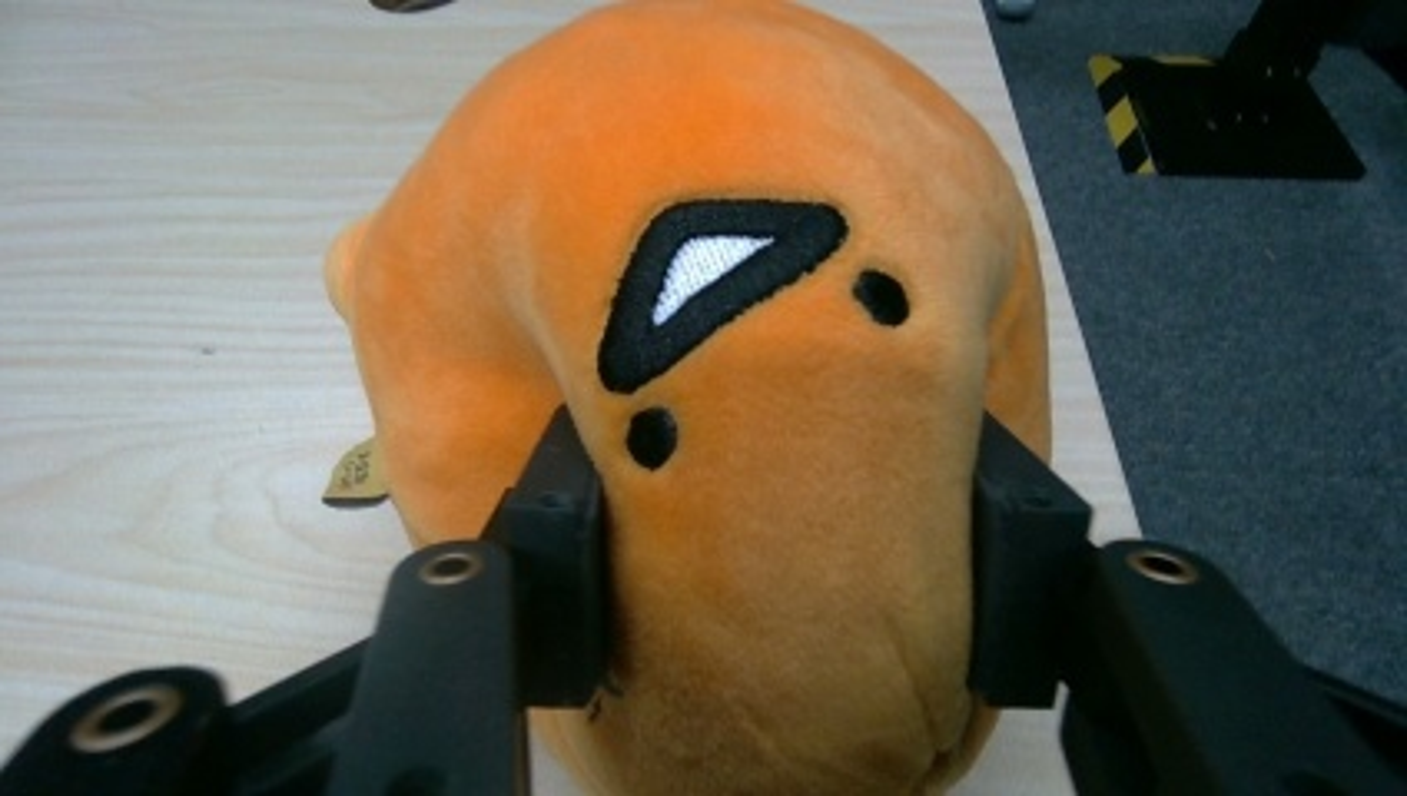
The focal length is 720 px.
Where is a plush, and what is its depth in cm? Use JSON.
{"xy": [695, 243], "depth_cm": 7.0}
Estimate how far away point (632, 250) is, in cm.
7.1
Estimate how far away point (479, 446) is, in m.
0.096
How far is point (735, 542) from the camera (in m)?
0.069
